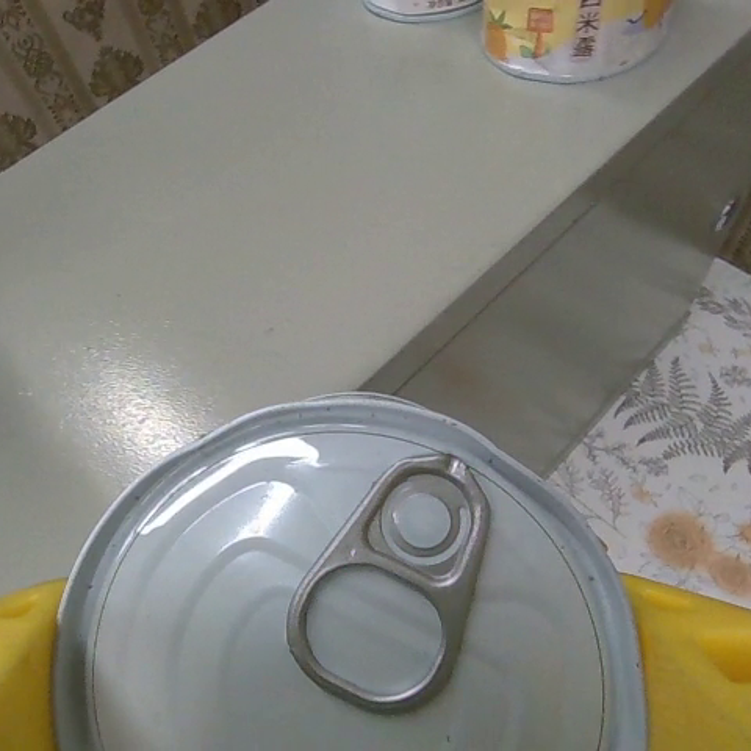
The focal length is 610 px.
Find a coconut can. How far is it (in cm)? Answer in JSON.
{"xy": [542, 39], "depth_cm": 23.5}
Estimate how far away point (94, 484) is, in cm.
18.1
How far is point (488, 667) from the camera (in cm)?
7.3
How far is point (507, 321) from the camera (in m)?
0.238
